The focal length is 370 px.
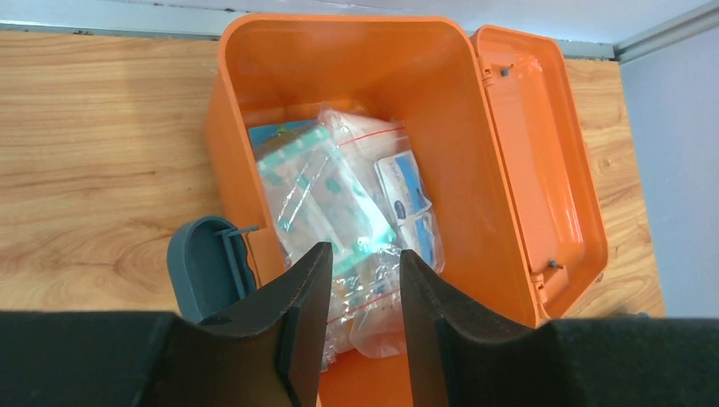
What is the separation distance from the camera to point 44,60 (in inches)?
8.82

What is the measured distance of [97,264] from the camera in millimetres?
228

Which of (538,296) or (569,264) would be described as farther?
(569,264)

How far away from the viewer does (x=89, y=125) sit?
23.2 cm

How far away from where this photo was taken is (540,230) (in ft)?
1.030

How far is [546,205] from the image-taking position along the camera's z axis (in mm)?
329

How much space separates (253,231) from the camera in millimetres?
156

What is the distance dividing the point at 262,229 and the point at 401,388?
14.8 centimetres

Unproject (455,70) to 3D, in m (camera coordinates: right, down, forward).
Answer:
(0.059, -0.090, 0.240)

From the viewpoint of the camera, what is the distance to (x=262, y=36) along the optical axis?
17.3 cm

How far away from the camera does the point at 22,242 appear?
0.212m

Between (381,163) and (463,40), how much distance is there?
9.7 cm

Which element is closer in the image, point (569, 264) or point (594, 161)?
point (569, 264)

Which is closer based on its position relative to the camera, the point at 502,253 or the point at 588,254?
the point at 502,253

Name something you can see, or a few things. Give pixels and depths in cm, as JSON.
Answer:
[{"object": "grey-blue latch", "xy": [203, 267], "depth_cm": 14.2}]

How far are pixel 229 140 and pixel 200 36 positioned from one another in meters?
0.146

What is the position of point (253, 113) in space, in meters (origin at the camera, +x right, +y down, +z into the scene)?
(-0.084, -0.070, 0.271)

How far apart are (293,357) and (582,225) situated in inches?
14.13
